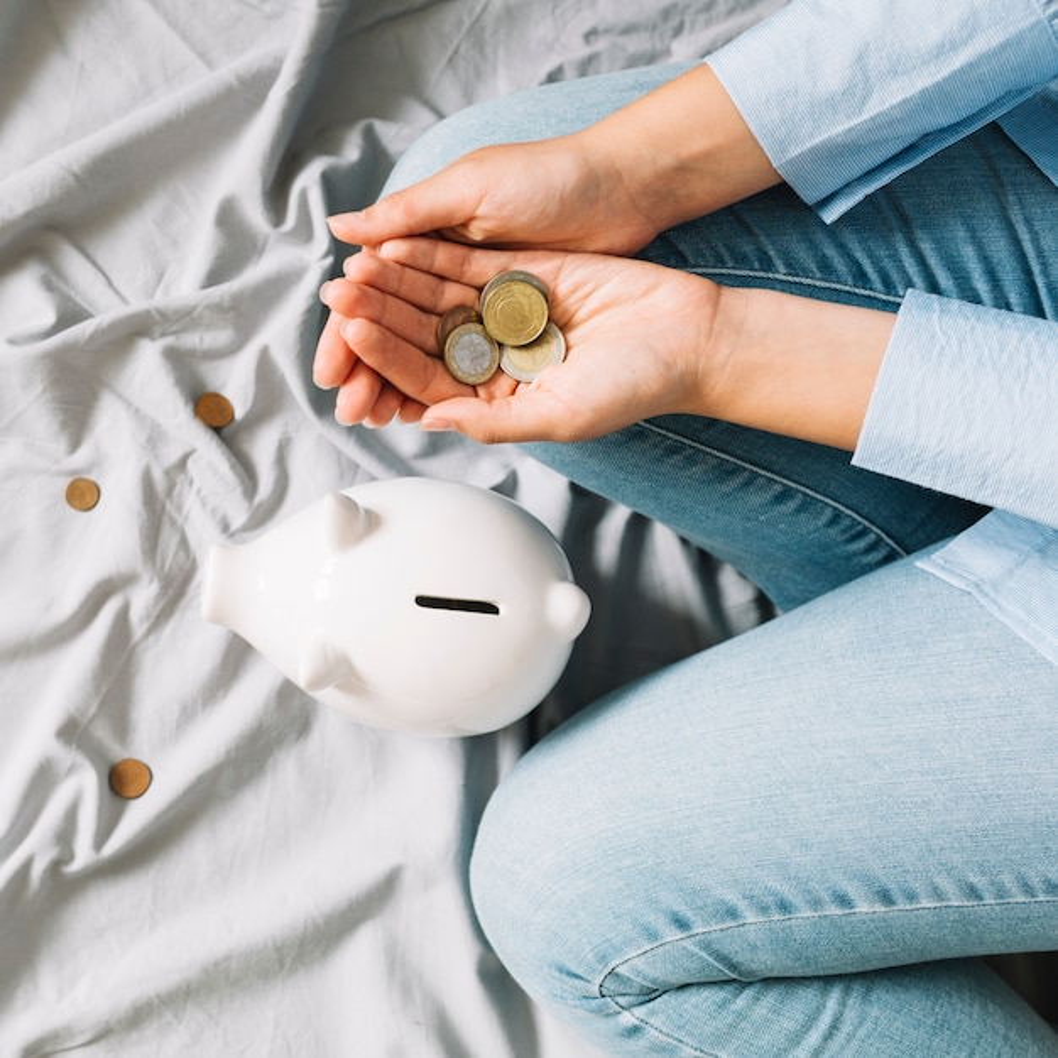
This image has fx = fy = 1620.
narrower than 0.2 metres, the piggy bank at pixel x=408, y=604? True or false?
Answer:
True.
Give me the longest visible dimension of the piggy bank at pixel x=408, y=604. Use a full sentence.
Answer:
Physically, the piggy bank at pixel x=408, y=604 is about 0.168 metres in length.
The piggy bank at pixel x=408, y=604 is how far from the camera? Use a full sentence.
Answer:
The picture puts the piggy bank at pixel x=408, y=604 at a depth of 0.703 metres.
